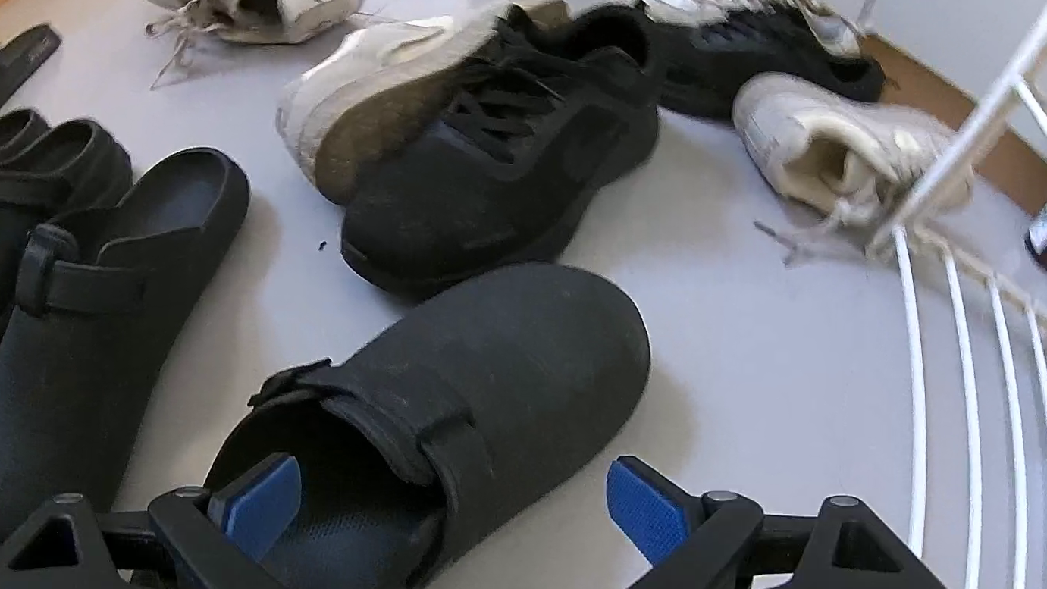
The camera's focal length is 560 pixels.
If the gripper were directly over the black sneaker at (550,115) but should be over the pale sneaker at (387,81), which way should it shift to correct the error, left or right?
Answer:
Left
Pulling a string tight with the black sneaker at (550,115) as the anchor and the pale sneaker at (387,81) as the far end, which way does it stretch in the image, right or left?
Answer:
Left
